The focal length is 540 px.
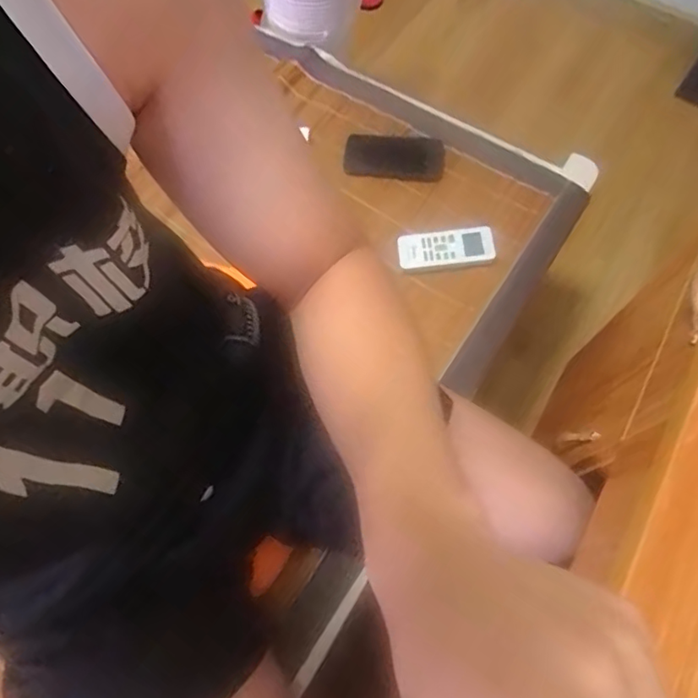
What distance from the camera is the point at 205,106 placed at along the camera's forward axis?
0.266 metres

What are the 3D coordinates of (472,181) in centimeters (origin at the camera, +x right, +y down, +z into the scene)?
(18.5, -25.1, 80.8)

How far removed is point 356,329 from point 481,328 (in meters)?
0.609

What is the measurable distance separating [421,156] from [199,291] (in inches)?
18.39

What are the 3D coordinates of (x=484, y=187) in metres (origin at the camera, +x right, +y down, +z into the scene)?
(0.202, -0.241, 0.803)

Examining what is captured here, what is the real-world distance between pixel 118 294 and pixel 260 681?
0.375 metres

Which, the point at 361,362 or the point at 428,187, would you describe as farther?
the point at 428,187

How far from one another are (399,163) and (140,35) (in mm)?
643

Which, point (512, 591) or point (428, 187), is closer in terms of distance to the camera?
point (512, 591)

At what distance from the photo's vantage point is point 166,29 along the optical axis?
0.235 meters

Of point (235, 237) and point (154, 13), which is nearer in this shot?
point (154, 13)

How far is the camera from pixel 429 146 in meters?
0.835

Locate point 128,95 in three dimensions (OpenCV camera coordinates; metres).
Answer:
(-0.100, -0.115, 0.245)

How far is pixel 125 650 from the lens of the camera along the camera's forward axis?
478 millimetres

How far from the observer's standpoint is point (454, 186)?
0.814 meters

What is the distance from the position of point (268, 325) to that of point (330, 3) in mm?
684

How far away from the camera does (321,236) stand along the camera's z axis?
331 mm

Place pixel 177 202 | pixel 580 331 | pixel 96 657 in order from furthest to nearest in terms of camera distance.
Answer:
pixel 580 331 > pixel 96 657 > pixel 177 202

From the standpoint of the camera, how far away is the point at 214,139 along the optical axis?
283 millimetres

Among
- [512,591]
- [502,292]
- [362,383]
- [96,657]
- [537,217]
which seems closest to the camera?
[512,591]

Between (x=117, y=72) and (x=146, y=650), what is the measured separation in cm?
47.1

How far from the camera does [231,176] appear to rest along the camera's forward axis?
30.1cm

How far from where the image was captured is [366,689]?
2.210 feet
